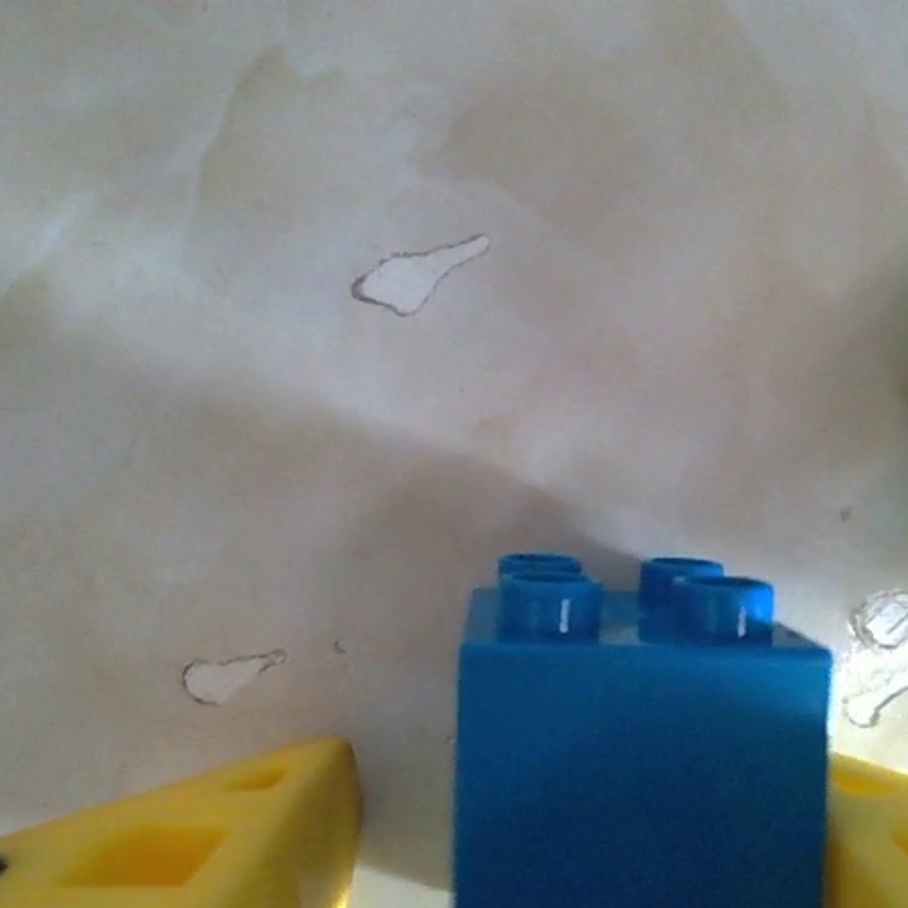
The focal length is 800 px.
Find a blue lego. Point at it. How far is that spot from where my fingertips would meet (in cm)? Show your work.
Where the fingertips would meet: at (559, 782), depth ≈ 9.4 cm
Blue lego: at (640, 787), depth ≈ 6.6 cm
Ahead = object depth − fingertip depth = 6.6 − 9.4 = -2.8 cm
Right of the fingertips ≈ 0.6 cm
Down from the fingertips ≈ -1.0 cm
Distance = √(ahead² + right² + down²) = √((-2.8)² + 0.6² + (-1.0)²) = 3.0 cm
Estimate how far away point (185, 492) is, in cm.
9.3
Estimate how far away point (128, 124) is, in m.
0.091
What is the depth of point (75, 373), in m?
0.092
